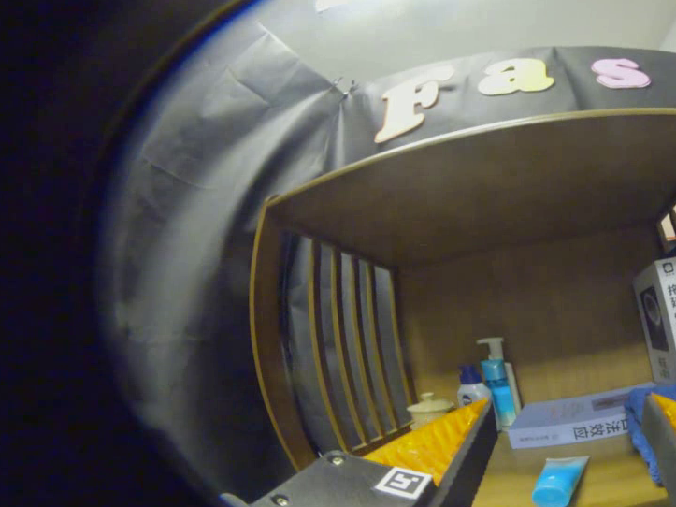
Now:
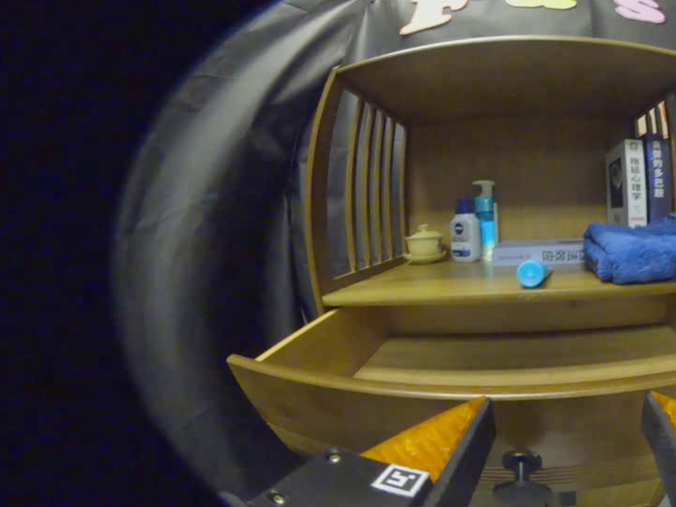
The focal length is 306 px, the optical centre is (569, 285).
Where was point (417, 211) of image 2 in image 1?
[420, 373]
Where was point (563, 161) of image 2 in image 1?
[582, 295]
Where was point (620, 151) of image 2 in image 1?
[651, 276]
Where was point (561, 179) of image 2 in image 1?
[585, 318]
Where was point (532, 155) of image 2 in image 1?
[543, 293]
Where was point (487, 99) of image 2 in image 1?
[468, 230]
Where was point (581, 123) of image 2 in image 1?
[593, 241]
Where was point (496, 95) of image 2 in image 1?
[477, 224]
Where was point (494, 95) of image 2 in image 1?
[474, 224]
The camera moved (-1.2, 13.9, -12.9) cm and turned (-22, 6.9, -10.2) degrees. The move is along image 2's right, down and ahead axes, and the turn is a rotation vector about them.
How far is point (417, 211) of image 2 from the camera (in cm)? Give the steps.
In image 1: (420, 373)
Lens distortion: too large to triangulate
Estimated depth ≈ 68.0 cm
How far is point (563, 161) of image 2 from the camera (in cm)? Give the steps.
In image 1: (582, 295)
Lens distortion: too large to triangulate
Estimated depth ≈ 67.6 cm
